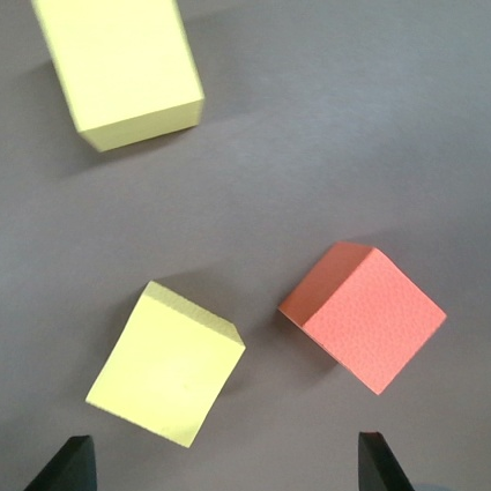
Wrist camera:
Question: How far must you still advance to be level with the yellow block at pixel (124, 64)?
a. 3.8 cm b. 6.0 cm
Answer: b.

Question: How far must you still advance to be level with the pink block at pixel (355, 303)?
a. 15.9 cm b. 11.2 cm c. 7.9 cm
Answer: c.

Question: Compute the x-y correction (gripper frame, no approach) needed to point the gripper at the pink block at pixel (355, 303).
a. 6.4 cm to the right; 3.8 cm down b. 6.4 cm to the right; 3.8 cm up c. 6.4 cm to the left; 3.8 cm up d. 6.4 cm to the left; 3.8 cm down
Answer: b.

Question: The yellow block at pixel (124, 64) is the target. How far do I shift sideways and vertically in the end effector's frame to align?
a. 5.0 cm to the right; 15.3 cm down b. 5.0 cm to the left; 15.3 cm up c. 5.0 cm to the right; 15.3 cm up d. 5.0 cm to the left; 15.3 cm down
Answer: b.

